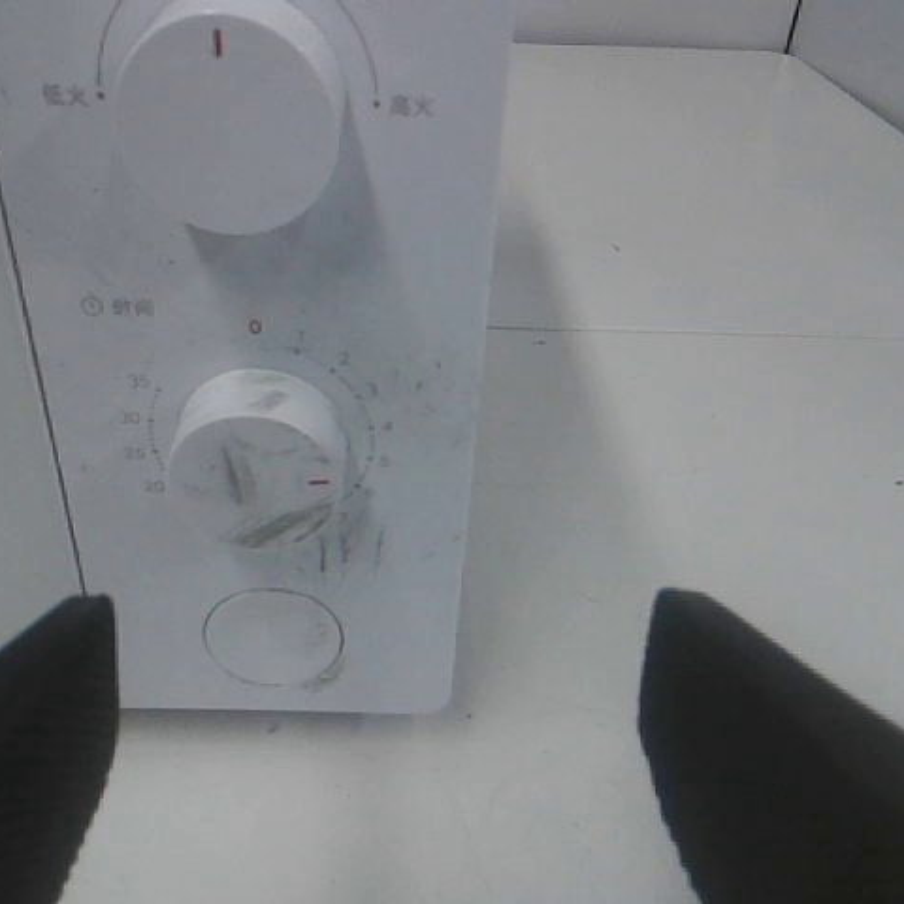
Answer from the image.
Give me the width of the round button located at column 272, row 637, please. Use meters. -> Around 0.035 m.
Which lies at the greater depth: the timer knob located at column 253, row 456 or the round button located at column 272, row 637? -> The round button.
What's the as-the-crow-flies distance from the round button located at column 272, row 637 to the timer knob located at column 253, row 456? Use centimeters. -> Around 7.1 cm.
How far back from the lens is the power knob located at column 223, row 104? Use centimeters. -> Around 15.1 cm.
